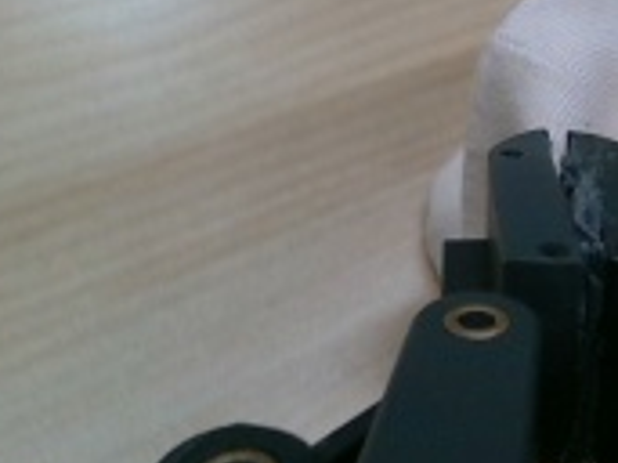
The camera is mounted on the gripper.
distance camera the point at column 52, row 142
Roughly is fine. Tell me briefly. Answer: Roughly 0.17 meters.
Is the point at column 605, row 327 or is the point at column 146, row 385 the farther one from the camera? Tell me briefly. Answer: Farther: the point at column 146, row 385
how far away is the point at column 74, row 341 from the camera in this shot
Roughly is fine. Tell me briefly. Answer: Roughly 0.15 meters from the viewpoint.
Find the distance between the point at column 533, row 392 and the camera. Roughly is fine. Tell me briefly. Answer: Estimated at 0.06 meters.
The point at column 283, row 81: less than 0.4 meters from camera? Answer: Yes
